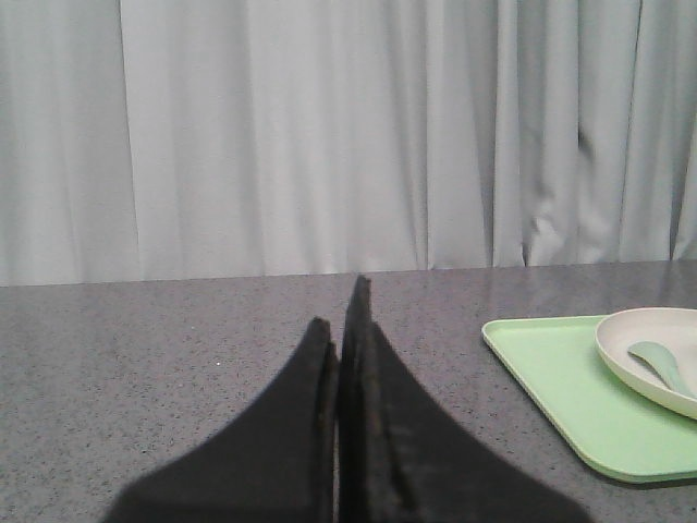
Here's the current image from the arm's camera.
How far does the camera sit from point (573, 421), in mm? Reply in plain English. The distance between the lens and point (573, 421) is 461 mm.
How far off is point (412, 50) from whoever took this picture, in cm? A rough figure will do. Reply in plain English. Measured from the camera, point (412, 50) is 78 cm away.
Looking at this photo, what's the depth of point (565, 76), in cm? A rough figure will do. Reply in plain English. The z-distance from the camera to point (565, 76) is 82 cm.
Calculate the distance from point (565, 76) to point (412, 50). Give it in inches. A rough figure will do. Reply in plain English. The vector from point (565, 76) to point (412, 50) has a length of 9 in.
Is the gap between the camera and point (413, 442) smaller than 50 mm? no
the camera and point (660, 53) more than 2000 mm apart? no
